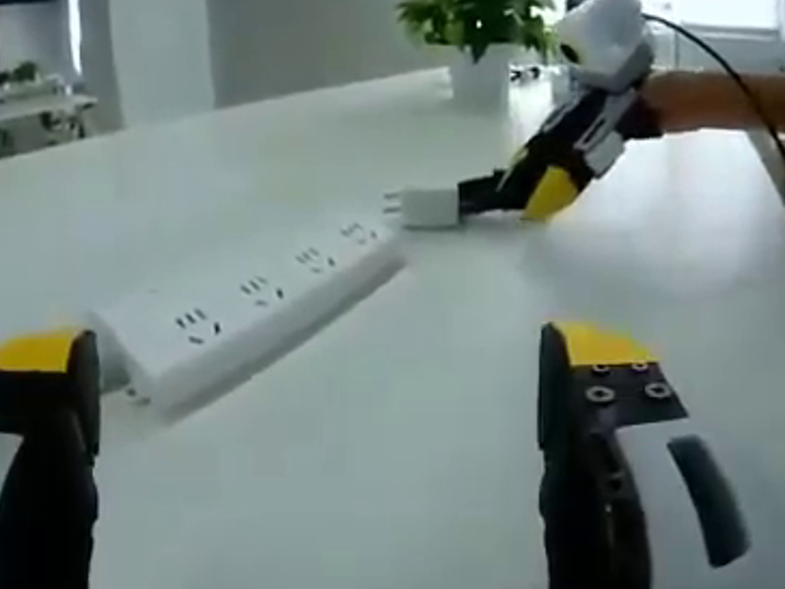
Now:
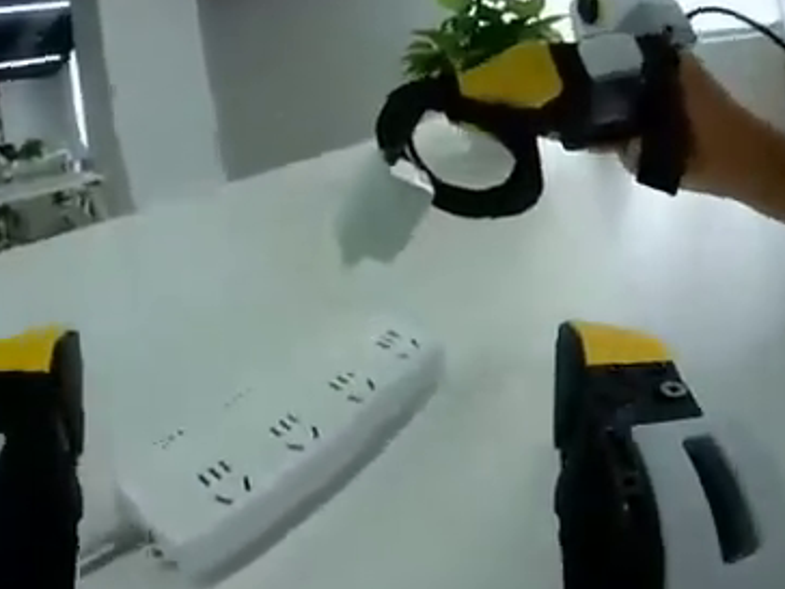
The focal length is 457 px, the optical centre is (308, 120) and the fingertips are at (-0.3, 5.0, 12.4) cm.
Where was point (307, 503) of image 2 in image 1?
[274, 350]
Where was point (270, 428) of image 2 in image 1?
[241, 286]
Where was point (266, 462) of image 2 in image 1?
[236, 313]
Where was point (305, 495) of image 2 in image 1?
[272, 344]
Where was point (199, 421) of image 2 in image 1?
[174, 280]
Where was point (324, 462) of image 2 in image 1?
[291, 318]
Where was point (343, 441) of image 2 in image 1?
[309, 303]
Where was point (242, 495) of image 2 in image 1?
[213, 337]
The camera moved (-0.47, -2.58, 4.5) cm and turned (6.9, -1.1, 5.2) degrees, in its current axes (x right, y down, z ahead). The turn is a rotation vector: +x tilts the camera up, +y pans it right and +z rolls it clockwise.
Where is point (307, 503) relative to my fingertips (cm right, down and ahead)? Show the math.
In image 1: (274, 350)
Lens distortion: too large to triangulate
Depth ≈ 15.6 cm
Right of the camera ≈ -0.1 cm
Down from the camera ≈ 17.7 cm
Offset = (right, down, depth) − fingertips = (-0.1, 17.7, 15.6) − (-0.3, 5.0, 12.4) = (0.2, 12.7, 3.2) cm
If I closed now, would that point be between the fingertips? no
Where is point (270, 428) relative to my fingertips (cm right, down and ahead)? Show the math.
In image 1: (241, 286)
Lens distortion: too large to triangulate
Depth ≈ 18.6 cm
Right of the camera ≈ -1.9 cm
Down from the camera ≈ 15.0 cm
Offset = (right, down, depth) − fingertips = (-1.9, 15.0, 18.6) − (-0.3, 5.0, 12.4) = (-1.6, 10.0, 6.2) cm
If I closed now, would that point be between the fingertips? no
